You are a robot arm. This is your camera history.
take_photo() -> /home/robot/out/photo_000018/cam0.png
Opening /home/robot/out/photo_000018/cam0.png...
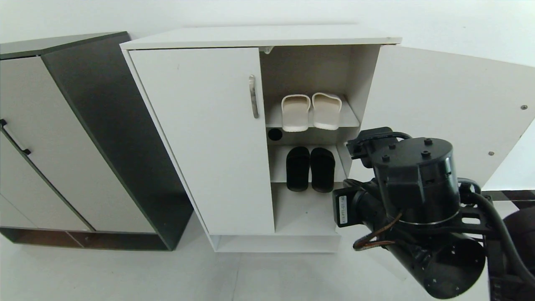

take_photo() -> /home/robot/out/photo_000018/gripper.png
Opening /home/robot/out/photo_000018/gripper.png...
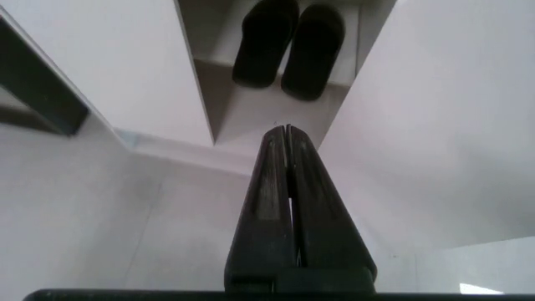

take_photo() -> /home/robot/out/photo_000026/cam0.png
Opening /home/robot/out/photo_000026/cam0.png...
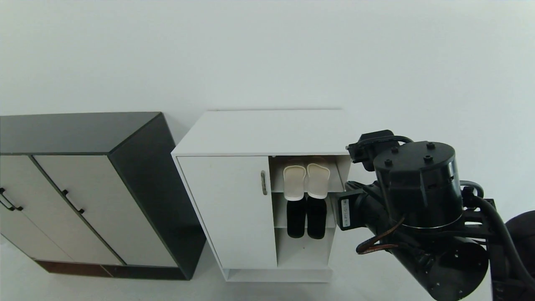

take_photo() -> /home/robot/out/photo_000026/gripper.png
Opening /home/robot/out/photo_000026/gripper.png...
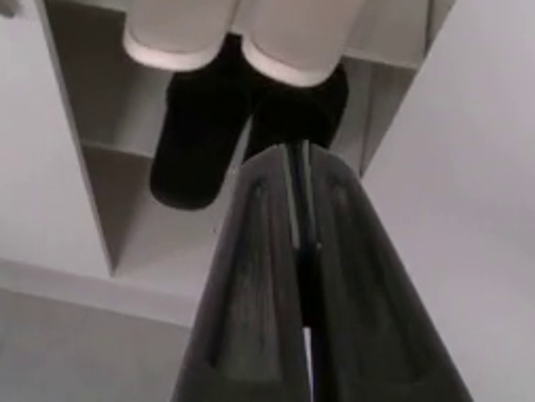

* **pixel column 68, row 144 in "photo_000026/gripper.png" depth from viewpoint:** 24.8 inches.
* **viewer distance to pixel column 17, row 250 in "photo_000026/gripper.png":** 34.2 inches.
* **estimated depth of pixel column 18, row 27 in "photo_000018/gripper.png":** 18.5 inches.
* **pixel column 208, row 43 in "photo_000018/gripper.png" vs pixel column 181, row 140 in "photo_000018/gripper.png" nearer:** Pixel column 208, row 43 in "photo_000018/gripper.png".
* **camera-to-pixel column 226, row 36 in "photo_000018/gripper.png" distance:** 19.3 inches.
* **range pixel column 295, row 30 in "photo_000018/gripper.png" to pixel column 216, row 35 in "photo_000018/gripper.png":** 5.7 inches.
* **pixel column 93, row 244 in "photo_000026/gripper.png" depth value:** 31.2 inches.
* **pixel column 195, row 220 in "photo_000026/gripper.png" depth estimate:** 33.6 inches.
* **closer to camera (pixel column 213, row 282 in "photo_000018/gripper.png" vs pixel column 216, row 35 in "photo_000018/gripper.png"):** Pixel column 216, row 35 in "photo_000018/gripper.png".
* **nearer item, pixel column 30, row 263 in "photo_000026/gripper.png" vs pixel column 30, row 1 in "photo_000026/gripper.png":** Pixel column 30, row 1 in "photo_000026/gripper.png".
